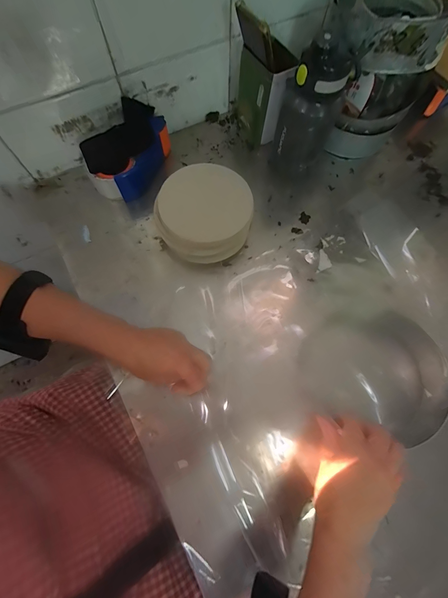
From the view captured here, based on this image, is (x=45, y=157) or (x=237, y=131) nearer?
(x=45, y=157)

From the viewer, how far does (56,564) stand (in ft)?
0.880

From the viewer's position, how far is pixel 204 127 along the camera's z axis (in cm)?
56.8

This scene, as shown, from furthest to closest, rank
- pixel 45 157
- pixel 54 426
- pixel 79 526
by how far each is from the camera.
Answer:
pixel 45 157, pixel 54 426, pixel 79 526

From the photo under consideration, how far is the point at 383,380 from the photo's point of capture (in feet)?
1.345

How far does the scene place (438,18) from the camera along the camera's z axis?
383 mm

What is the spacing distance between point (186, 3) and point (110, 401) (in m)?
0.602

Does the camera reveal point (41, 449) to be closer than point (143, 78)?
Yes

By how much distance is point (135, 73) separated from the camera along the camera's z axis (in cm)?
43.8

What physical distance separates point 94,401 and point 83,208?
0.331 m

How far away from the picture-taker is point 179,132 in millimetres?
559

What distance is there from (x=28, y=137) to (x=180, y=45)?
0.306 m

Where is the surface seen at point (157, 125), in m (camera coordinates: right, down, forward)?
(-0.113, -0.296, 0.482)

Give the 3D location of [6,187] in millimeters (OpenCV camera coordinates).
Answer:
(-378, -194, 491)

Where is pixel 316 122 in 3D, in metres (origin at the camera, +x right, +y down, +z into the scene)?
(0.145, -0.274, 0.441)

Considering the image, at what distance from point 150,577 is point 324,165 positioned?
681 mm

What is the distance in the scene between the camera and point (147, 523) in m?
0.365

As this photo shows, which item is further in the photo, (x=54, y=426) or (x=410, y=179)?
(x=410, y=179)

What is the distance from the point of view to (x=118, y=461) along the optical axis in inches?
15.08

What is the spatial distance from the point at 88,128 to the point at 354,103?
45.5cm

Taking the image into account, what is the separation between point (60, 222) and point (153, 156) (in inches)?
8.01

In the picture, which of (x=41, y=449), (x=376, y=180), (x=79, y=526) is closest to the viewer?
(x=79, y=526)

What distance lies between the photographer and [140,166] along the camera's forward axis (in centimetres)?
48.7
